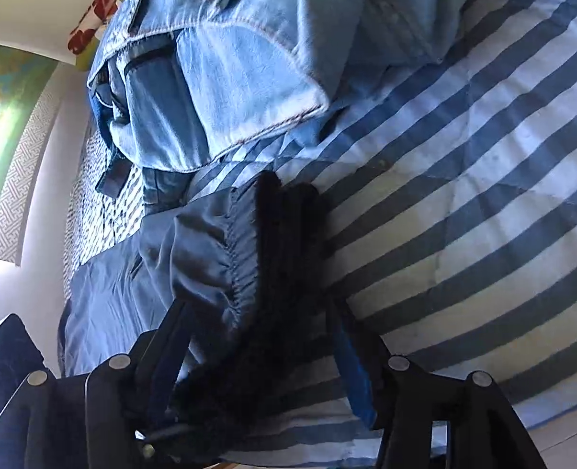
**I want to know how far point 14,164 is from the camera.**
841 mm

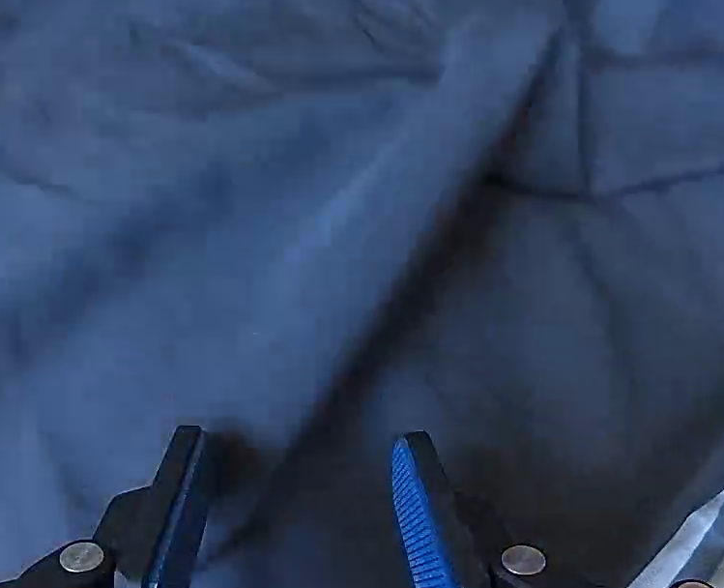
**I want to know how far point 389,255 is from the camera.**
159 mm

